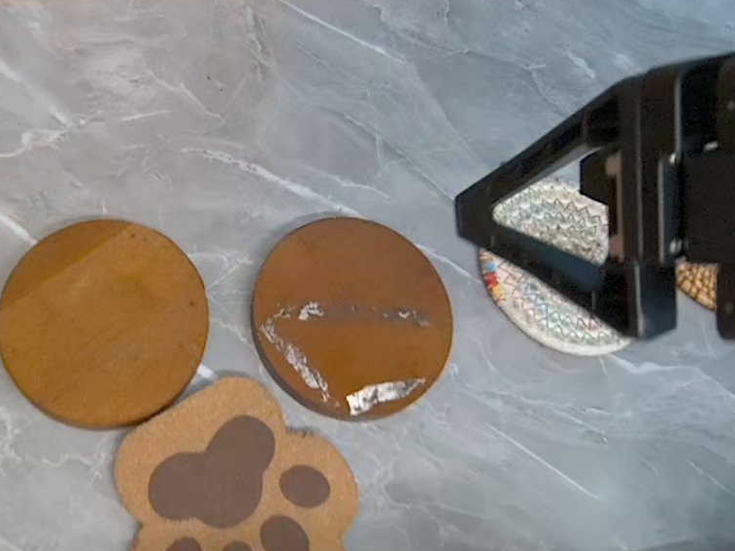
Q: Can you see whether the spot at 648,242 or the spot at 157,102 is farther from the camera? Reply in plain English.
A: Looks like the spot at 157,102.
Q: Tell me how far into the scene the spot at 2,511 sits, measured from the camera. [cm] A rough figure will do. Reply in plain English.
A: Roughly 27 cm from the viewpoint.
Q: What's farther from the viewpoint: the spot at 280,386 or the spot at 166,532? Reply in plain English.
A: Farther: the spot at 280,386
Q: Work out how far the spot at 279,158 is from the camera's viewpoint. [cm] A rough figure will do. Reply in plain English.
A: Its depth is about 40 cm.
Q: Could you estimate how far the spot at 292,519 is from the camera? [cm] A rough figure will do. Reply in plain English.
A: It's about 31 cm away.
